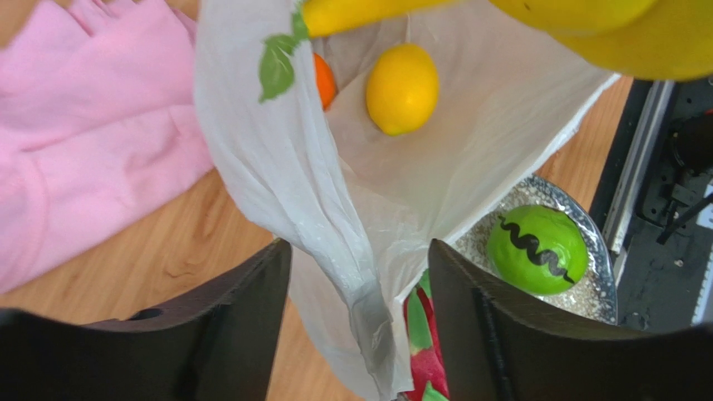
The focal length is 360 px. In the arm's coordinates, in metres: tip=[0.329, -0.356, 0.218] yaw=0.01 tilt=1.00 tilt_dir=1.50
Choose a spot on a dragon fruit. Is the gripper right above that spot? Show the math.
Dragon fruit: pixel (426, 360)
Where the gripper would land: (359, 249)
Error right in the image ≈ 0.064 m
Error up in the image ≈ -0.081 m
Image right, in the arm's axes = (cos(yaw), sin(yaw)) = (cos(0.01), sin(0.01)) = (1.000, 0.010)
Image up, in the arm's axes = (-sin(yaw), cos(yaw)) = (-0.010, 1.000)
Move = error right × image right + error up × image up = 0.064 × (1.000, 0.010) + (-0.081) × (-0.010, 1.000) = (0.065, -0.080) m
Goal = tip + move = (0.329, -0.356) + (0.065, -0.080) = (0.394, -0.436) m
Distance to move = √(0.065² + (-0.080)²) = 0.103 m
Lined up (within 0.02 m)? 0.103 ≥ 0.02, so no
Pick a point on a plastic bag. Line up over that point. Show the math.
Plastic bag: pixel (332, 208)
Where the gripper would land: (359, 249)
Error right in the image ≈ -0.013 m
Error up in the image ≈ 0.014 m
Image right, in the arm's axes = (cos(yaw), sin(yaw)) = (cos(0.01), sin(0.01)) = (1.000, 0.010)
Image up, in the arm's axes = (-sin(yaw), cos(yaw)) = (-0.010, 1.000)
Move = error right × image right + error up × image up = -0.013 × (1.000, 0.010) + 0.014 × (-0.010, 1.000) = (-0.013, 0.014) m
Goal = tip + move = (0.329, -0.356) + (-0.013, 0.014) = (0.316, -0.342) m
Distance to move = √((-0.013)² + 0.014²) = 0.019 m
Lined up before the move (within 0.02 m)? 0.019 < 0.02, so yes
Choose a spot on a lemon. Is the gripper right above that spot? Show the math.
Lemon: pixel (402, 85)
Where the gripper would land: (359, 249)
Error right in the image ≈ 0.052 m
Error up in the image ≈ 0.141 m
Image right, in the arm's axes = (cos(yaw), sin(yaw)) = (cos(0.01), sin(0.01)) = (1.000, 0.010)
Image up, in the arm's axes = (-sin(yaw), cos(yaw)) = (-0.010, 1.000)
Move = error right × image right + error up × image up = 0.052 × (1.000, 0.010) + 0.141 × (-0.010, 1.000) = (0.051, 0.142) m
Goal = tip + move = (0.329, -0.356) + (0.051, 0.142) = (0.380, -0.214) m
Distance to move = √(0.051² + 0.142²) = 0.151 m
Lined up (within 0.02 m)? 0.151 ≥ 0.02, so no
